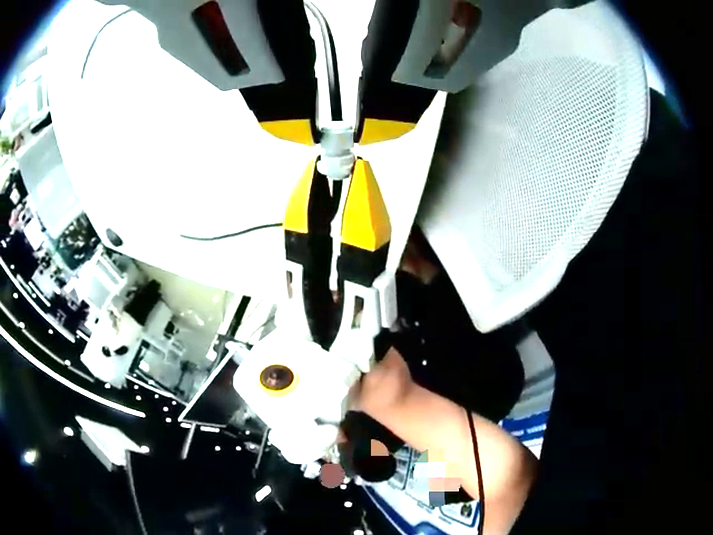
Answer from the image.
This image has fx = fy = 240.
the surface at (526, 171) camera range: 19 centimeters
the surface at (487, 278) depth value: 25 centimeters
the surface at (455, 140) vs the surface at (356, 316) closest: The surface at (356, 316)
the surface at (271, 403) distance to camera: 11 centimeters
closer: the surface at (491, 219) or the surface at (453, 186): The surface at (491, 219)
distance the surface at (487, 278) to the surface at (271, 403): 27 centimeters
